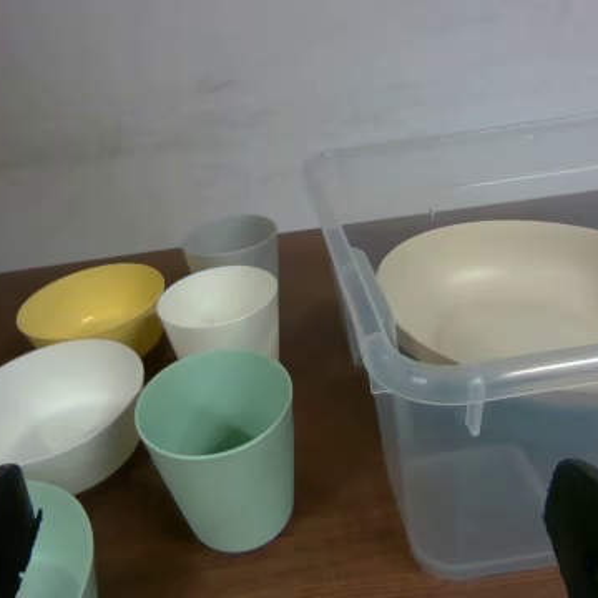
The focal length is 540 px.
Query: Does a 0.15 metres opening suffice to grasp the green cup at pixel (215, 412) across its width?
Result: Yes
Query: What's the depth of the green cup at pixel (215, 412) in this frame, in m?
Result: 0.296
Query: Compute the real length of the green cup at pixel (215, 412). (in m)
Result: 0.097
